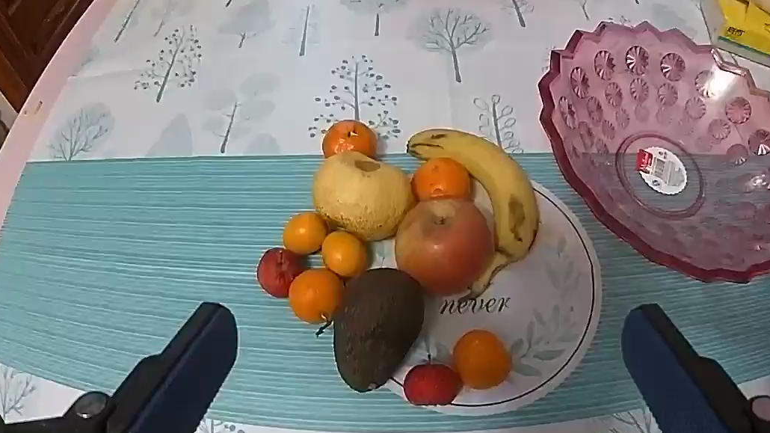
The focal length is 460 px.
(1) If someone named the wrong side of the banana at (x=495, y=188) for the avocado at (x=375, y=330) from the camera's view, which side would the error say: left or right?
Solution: right
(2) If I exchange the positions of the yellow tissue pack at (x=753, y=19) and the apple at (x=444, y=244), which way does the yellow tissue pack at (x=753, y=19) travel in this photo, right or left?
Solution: left
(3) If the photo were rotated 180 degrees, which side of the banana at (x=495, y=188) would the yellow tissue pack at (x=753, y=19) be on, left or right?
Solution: left
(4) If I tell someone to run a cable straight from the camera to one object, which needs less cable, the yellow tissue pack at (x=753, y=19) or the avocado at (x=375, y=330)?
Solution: the avocado
